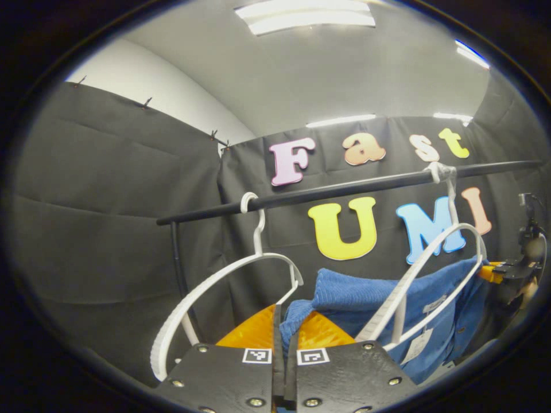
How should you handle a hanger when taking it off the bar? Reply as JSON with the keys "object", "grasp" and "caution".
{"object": "hanger", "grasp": "hold it firmly near the neck below the hook", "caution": "lift the hook clear of the bar before pulling it away, and avoid bending it"}
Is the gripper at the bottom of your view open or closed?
It looks closed or almost closed, with its two halves close together.
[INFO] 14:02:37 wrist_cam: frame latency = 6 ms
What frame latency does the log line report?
The log line reports a frame latency of 6 ms.
Determine whether the black rail seen at (349, 187) is located at a distance greater than 6 inches from the camera. Answer yes or no.
yes
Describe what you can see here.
A gripper with black and orange parts faces a clothes rack with white hangers and a blue garment, in front of a black backdrop decorated with colorful letters.
Which is nearer in depth, the spot at pixel (264, 149) or the spot at pixel (154, 296)? Use a full sentence.
Comparing the spot at pixel (264, 149) with the spot at pixel (154, 296), the nearer to the camera is the spot at pixel (154, 296).
How far is the spot at pixel (213, 198) from where the picture was taken? No need to be exact. Use a full sentence.
The distance from the camera to the spot at pixel (213, 198) is 42 inches.
